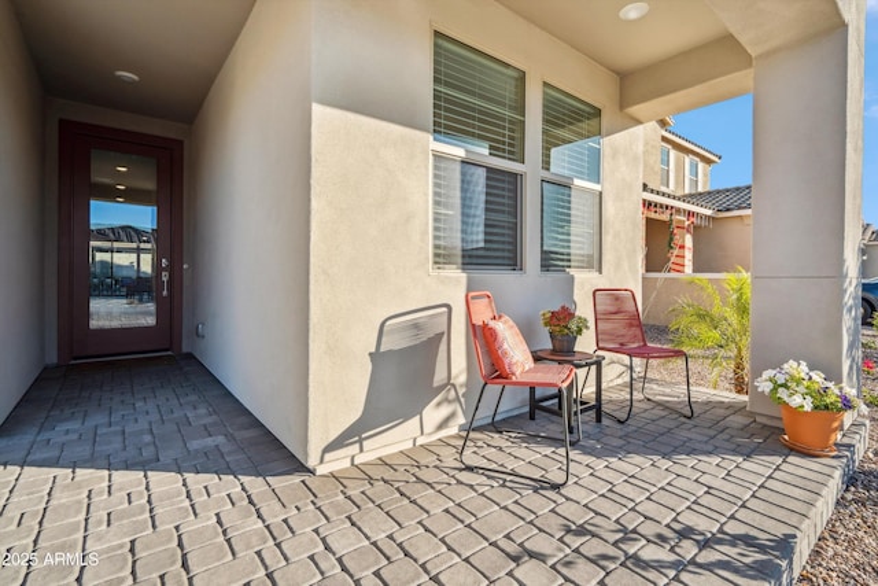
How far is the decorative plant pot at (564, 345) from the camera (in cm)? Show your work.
Edge pixels: (550, 340), (576, 340)
Actual span ≈ 20.4 cm
Span in pixels = 576 − 550 = 26 px
Focal length ≈ 430 px
Depth = focal length × actual span ÷ span in pixels = 430 × 20.4 ÷ 26 = 337.4 cm
